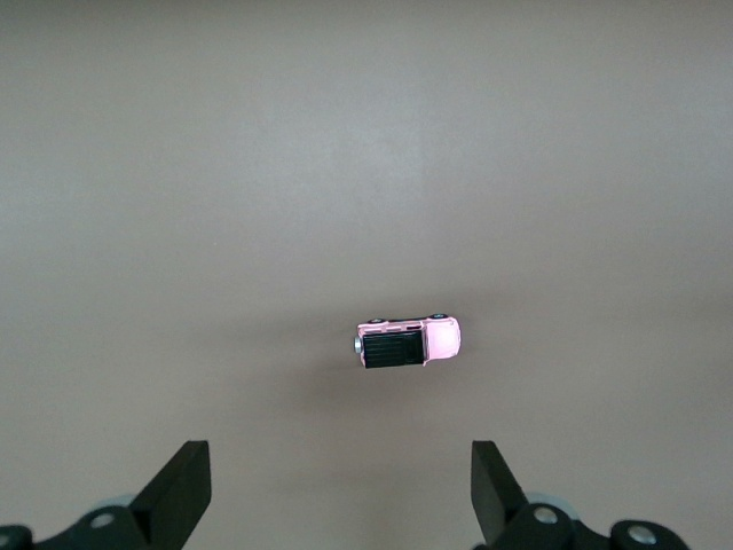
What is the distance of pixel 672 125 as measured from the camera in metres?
0.537

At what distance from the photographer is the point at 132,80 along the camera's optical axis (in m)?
0.524

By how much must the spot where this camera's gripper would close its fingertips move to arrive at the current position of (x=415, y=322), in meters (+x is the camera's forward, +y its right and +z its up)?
(0.390, 0.067, 0.009)

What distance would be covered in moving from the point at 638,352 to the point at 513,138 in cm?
32.4

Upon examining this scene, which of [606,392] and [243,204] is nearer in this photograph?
[243,204]

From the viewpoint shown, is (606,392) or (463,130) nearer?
(463,130)

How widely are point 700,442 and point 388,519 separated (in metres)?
0.437

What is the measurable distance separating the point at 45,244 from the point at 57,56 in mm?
225

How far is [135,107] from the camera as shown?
0.528 m

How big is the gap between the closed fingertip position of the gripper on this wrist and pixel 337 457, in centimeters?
46.8

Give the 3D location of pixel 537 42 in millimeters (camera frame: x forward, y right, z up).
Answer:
(522, 199, 281)

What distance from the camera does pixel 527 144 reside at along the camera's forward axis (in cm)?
53.9

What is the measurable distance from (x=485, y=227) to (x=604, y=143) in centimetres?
17.6

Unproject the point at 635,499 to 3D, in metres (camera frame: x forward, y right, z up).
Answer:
(0.609, 0.367, -0.303)

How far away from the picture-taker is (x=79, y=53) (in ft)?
1.703

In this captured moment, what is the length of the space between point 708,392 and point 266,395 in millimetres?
588

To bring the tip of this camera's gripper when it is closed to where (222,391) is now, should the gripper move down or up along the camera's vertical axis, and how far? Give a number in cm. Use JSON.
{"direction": "down", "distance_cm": 8.4}

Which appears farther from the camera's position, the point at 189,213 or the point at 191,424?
the point at 191,424

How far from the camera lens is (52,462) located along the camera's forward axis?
59.3 cm

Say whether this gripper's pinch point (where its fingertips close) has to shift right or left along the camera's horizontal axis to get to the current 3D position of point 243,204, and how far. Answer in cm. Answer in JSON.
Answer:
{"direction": "left", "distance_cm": 14.6}

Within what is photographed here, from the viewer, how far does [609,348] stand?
578mm

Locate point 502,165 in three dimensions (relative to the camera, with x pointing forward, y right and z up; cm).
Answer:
(54.3, 16.2, 14.0)

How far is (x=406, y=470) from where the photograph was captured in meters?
0.600

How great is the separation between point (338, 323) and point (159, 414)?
26.8cm

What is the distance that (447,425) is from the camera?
592 mm
